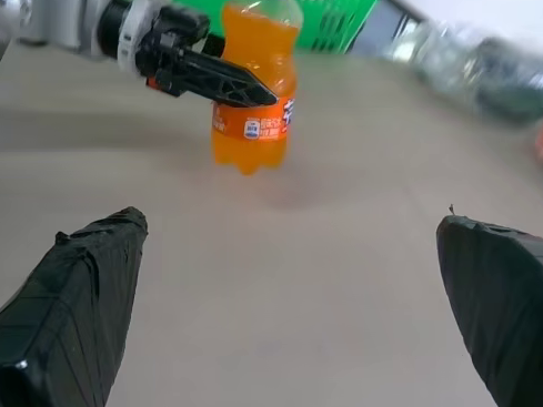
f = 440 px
Along the camera's viewing axis, the point at (128, 291) is 9 centimetres out.
Of the two, the point at (328, 46) and the point at (102, 332), the one nearest the camera is the point at (102, 332).
Of the point at (442, 83) and the point at (526, 313), the one in front from the camera's view is the point at (526, 313).
A straight line from the point at (128, 291) to the point at (442, 83) would be 60 centimetres long.
